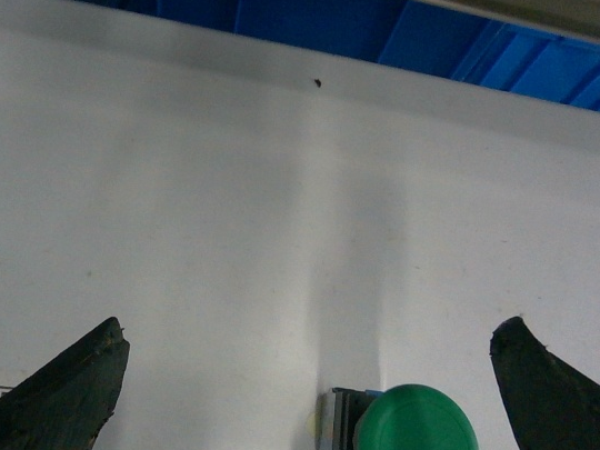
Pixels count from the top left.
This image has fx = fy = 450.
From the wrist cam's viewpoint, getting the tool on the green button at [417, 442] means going down.
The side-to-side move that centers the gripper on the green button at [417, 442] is four centimetres to the right.
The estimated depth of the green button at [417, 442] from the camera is thirteen centimetres.
